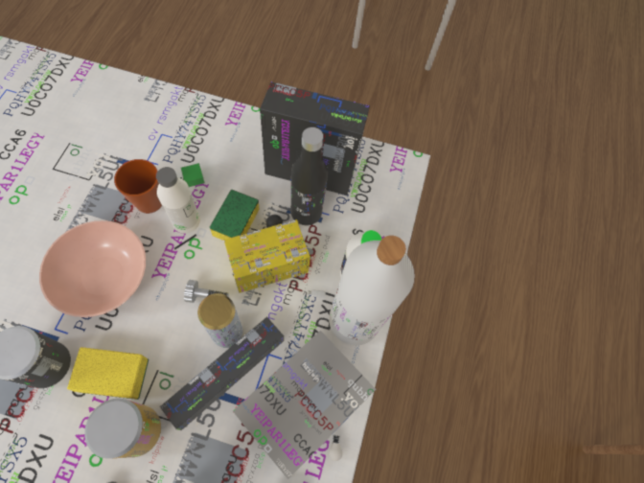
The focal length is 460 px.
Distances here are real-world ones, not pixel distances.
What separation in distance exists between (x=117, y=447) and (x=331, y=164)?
53.8 centimetres

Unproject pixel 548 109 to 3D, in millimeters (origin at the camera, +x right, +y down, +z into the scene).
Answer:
(1081, -630, 2245)

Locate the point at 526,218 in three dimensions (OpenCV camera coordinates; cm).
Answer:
(86.6, -10.0, 198.9)

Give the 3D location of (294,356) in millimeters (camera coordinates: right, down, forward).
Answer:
(-44, 185, 737)

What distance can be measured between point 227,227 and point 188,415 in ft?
1.02

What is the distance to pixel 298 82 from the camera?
7.252 feet

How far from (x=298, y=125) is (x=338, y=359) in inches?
15.00

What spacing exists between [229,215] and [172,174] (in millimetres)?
142

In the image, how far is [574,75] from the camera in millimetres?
2349

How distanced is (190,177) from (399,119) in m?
1.50

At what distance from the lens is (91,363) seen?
27.33 inches

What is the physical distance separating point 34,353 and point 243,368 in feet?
0.96

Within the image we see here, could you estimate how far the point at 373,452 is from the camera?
156.8 centimetres

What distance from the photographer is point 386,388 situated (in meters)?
1.66

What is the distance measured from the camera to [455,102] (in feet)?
7.30

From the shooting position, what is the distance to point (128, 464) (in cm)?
67.8

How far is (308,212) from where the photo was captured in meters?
0.81

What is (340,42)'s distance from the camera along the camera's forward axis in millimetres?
2336
